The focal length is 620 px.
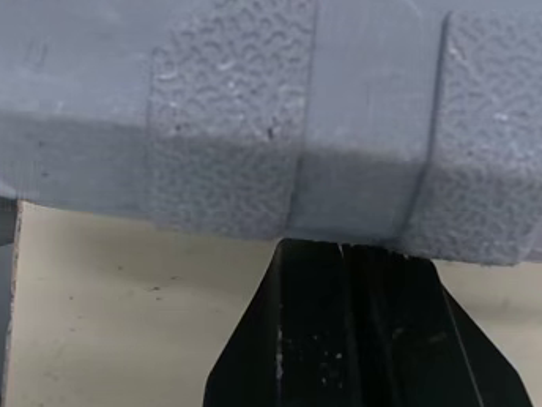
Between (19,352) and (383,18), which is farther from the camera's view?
(19,352)

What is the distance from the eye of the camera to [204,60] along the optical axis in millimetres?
55

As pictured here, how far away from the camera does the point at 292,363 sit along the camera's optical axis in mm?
62

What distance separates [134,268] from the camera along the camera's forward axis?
117 millimetres

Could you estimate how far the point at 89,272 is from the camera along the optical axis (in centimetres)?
11.7

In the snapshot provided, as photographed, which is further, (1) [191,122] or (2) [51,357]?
(2) [51,357]

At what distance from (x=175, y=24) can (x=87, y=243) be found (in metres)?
0.070

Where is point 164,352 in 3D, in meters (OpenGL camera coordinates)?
(-0.020, -0.029, -0.120)

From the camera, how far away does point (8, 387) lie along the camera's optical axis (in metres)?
0.119

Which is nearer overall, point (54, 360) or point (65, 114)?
point (65, 114)

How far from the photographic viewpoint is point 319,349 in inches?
2.49

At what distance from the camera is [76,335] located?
4.65 inches

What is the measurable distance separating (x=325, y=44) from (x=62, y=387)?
9.3 centimetres

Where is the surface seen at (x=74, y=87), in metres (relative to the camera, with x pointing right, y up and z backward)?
(-0.018, 0.010, -0.056)

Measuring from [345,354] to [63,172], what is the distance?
0.034 m

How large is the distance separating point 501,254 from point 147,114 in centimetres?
3.8

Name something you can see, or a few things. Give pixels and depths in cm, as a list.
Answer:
- tool case [339, 11]: 5.5 cm

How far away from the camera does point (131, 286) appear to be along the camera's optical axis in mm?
118
